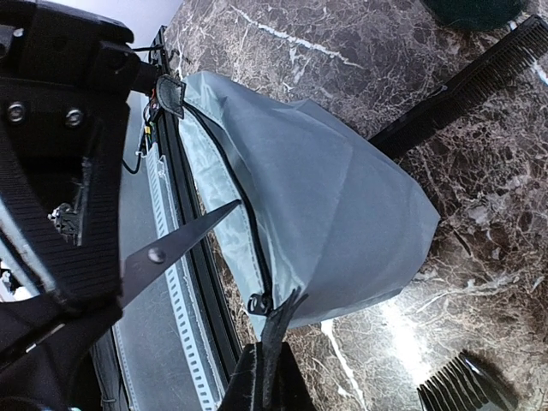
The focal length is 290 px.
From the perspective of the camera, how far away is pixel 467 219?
5.59 inches

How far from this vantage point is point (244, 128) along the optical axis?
10.4cm

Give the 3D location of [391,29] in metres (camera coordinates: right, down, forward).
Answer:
(0.097, -0.135, 0.183)

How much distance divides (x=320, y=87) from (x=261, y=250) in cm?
18.2

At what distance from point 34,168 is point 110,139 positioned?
0.115ft

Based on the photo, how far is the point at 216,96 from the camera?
0.116 meters

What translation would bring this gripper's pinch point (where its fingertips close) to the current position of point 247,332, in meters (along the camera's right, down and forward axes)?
(-0.018, 0.072, 0.176)

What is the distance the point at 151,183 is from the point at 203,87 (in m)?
0.395

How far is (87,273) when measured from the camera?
0.199ft

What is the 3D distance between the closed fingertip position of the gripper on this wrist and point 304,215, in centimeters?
5.1

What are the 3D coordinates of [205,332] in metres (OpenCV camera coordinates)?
(-0.071, 0.150, 0.322)

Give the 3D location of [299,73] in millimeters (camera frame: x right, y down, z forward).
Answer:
(31, -123, 252)

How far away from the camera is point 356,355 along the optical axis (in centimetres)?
18.4

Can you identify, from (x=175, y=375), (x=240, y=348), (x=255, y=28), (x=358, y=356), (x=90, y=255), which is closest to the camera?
(x=90, y=255)

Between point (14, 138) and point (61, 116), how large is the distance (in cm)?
1.8

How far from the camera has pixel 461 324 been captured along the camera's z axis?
0.136 m

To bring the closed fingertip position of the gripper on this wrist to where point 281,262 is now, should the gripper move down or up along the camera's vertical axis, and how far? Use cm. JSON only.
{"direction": "up", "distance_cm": 3.4}

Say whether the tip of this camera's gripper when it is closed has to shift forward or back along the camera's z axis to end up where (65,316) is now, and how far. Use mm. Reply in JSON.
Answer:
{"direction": "back", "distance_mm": 39}

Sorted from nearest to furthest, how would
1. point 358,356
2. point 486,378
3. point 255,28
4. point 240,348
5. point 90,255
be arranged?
point 90,255 < point 486,378 < point 358,356 < point 240,348 < point 255,28

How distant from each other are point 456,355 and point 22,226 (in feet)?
0.681

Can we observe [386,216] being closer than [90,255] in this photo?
No

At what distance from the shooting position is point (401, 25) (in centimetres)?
17.7

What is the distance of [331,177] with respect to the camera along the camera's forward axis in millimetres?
107

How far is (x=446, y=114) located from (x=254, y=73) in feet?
0.702

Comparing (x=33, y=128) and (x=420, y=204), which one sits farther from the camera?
(x=420, y=204)

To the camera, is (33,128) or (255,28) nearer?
(33,128)

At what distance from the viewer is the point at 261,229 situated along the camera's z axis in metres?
0.100
